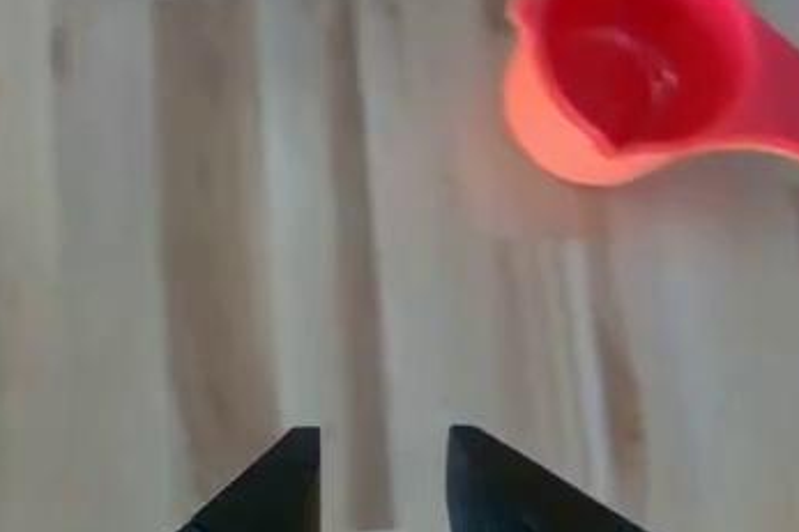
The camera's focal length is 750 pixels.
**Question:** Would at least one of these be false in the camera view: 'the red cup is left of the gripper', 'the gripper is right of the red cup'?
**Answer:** Yes.

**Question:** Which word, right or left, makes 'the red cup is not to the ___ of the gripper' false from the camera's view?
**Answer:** Right.

